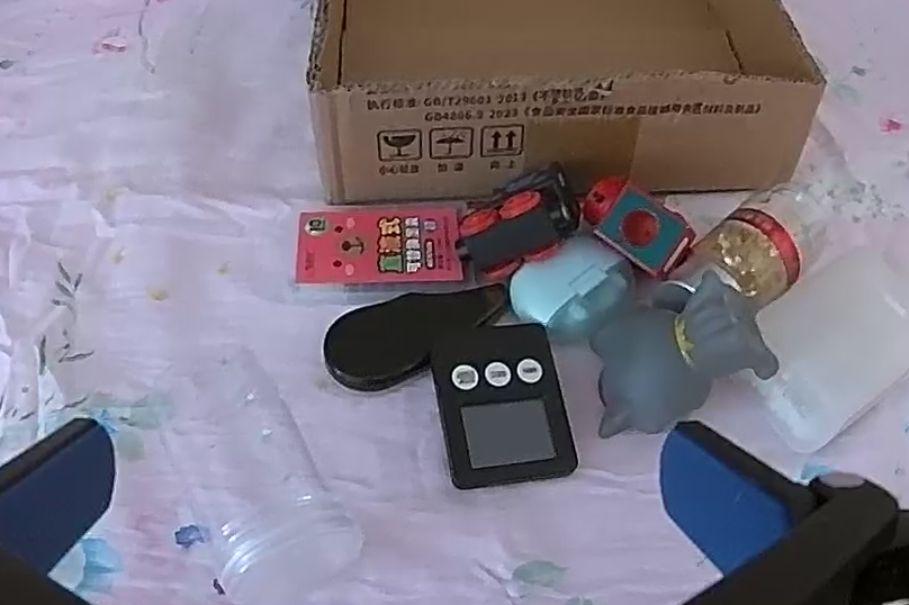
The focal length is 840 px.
In this picture, the pink floral cloth located at (39, 195) is positioned, with respect to the red cube located at (641, 231), to the left.
For the red cube located at (641, 231) to end up where the black scale located at (506, 405) is, the camera-frame move is 6.3 cm left, 7.1 cm down and 2.2 cm back.
The blue toy is the target; the vertical direction the pink floral cloth located at (39, 195) needs to travel in the image is down.
If the black scale located at (506, 405) were picked up and set down at the grey figurine, it would have traveled across the image to the right.
direction to move the black oval case located at (388, 341) to reach the grey figurine, left or right: right
In this photo, the way the black oval case located at (388, 341) must go, left or right, to reach the blue toy is right.
Carrying the grey figurine to the red card means a horizontal move to the left in the frame.
The red toy car lies, in relation to the red card, on the right side of it in the image.
